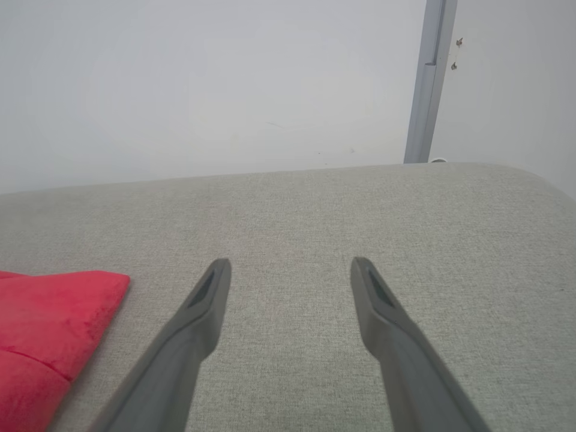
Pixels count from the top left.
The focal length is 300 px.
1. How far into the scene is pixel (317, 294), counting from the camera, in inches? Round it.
9 inches
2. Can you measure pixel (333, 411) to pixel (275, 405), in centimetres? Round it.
4 centimetres
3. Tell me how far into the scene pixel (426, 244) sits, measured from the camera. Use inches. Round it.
11 inches
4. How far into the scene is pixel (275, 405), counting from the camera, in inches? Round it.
7 inches
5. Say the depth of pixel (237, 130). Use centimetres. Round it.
59 centimetres
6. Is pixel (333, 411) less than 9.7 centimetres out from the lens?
no
